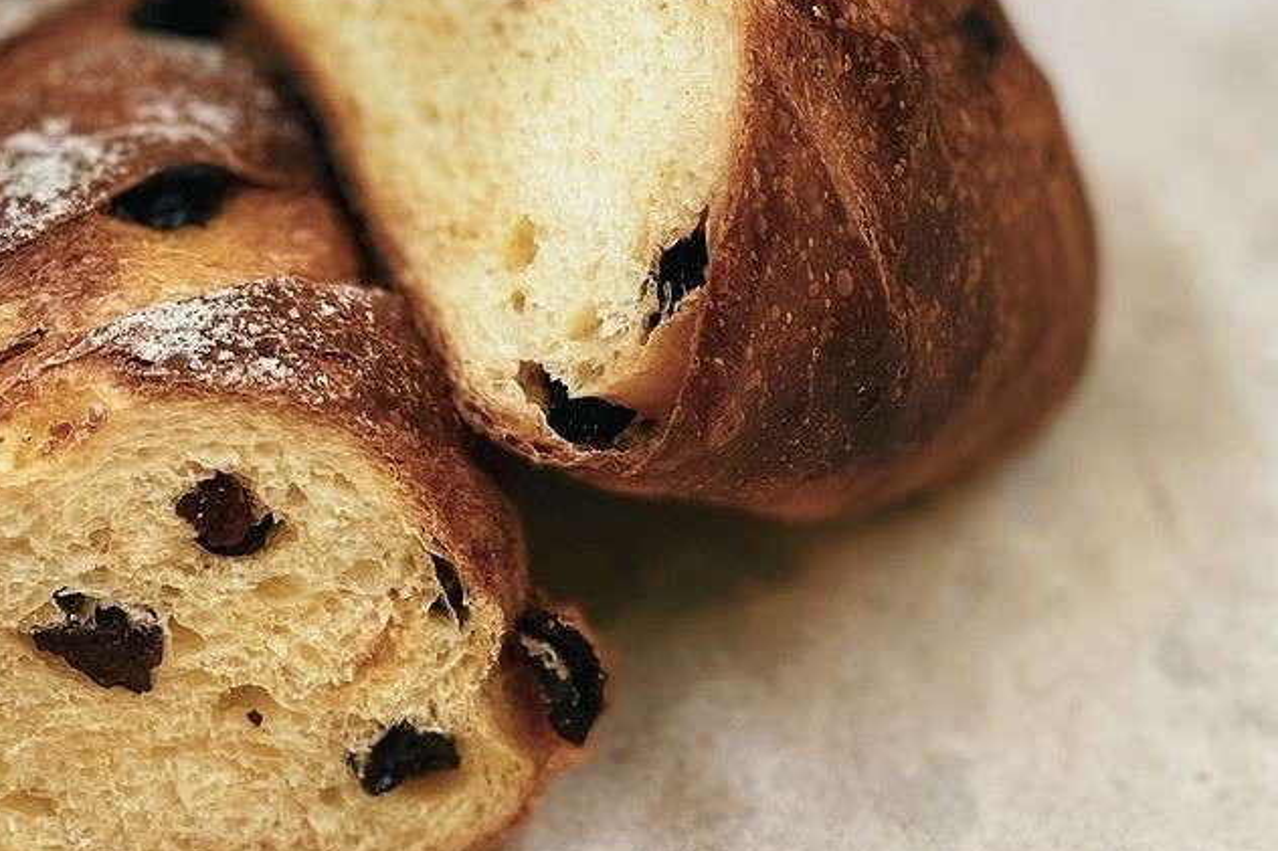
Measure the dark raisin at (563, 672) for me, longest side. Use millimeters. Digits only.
14
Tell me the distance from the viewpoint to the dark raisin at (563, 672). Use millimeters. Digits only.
339
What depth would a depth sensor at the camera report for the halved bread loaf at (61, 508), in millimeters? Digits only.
326
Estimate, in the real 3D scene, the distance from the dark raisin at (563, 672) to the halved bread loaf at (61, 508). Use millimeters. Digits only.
57
